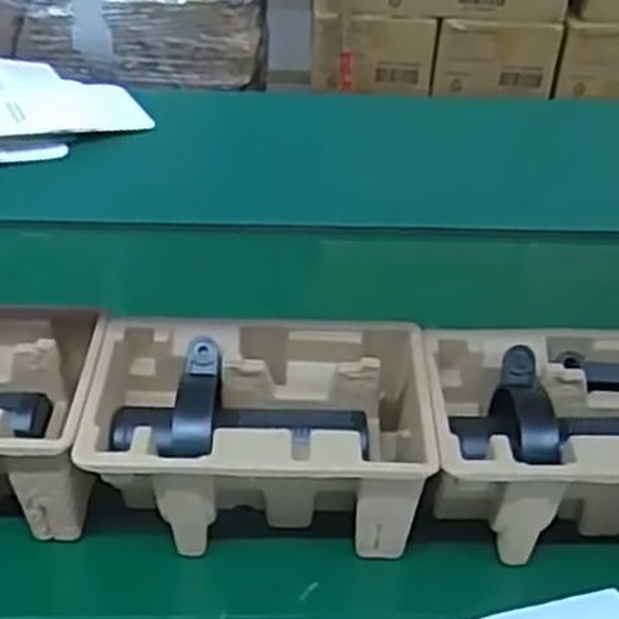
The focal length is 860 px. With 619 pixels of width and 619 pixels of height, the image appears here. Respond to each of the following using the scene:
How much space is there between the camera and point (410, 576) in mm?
578

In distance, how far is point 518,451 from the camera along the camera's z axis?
0.555 m

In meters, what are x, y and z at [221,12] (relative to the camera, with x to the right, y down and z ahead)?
(-0.191, -0.640, 1.899)

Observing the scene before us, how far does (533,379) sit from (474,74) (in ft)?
4.646

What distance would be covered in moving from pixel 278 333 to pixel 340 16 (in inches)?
51.96

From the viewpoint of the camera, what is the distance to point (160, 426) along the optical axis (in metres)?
0.554

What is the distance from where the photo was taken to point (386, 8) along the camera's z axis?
1.784 m

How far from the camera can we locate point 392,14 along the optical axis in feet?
5.888

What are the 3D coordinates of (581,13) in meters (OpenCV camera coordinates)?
(0.569, -0.617, 1.830)

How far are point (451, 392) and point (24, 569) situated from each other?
337 millimetres

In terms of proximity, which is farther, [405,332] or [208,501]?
[405,332]

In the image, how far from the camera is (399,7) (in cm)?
178.8

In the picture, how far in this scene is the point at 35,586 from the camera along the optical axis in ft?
1.981

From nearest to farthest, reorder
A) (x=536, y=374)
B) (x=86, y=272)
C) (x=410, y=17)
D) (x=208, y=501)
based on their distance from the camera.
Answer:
1. (x=208, y=501)
2. (x=536, y=374)
3. (x=86, y=272)
4. (x=410, y=17)

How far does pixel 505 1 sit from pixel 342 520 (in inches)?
59.12

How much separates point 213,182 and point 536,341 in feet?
2.283

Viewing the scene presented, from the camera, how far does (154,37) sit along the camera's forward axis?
6.177 feet

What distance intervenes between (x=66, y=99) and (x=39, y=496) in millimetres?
688

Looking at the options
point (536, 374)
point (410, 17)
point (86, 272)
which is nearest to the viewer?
point (536, 374)

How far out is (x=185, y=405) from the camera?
56.0 centimetres

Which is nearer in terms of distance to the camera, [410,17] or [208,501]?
[208,501]

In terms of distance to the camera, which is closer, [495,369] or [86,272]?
[495,369]

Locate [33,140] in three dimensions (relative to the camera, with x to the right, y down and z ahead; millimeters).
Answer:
(-328, -200, 1039)
